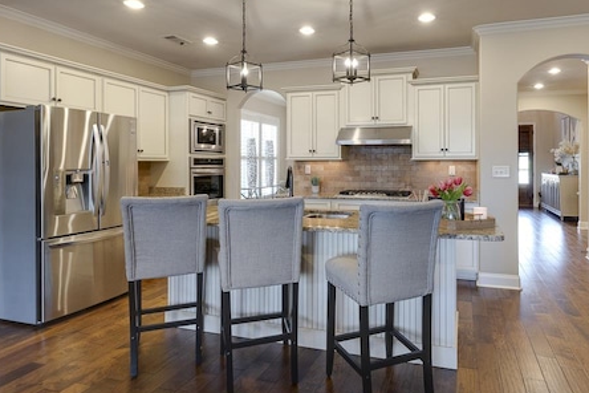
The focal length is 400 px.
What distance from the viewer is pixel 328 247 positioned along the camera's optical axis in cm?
278

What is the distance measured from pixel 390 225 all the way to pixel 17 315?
10.5 ft

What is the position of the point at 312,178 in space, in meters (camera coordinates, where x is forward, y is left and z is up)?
(5.51, -0.27, 0.26)

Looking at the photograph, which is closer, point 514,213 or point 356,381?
point 356,381

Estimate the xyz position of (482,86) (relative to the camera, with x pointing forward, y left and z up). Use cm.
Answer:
(381, -195, 113)

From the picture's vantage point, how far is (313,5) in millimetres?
3422

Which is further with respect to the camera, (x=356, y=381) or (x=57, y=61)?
(x=57, y=61)

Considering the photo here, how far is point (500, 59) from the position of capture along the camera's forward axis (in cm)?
371

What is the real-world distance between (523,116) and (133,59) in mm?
10883

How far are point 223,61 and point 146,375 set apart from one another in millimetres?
4195

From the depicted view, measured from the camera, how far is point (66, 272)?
364cm

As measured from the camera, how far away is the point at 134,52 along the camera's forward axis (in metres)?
5.17

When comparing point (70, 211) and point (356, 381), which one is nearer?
point (356, 381)

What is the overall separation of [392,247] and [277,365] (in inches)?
46.9

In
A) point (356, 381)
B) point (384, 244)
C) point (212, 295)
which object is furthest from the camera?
point (212, 295)

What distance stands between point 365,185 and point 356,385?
10.7 ft

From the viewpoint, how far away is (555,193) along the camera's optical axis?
8711mm

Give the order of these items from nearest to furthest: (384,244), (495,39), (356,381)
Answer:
(384,244) → (356,381) → (495,39)

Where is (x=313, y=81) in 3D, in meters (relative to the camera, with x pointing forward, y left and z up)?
(5.41, -0.28, 1.61)

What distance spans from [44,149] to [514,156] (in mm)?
4211

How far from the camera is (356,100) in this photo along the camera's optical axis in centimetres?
491

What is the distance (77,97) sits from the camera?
4.11m

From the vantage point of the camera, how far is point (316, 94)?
514 cm
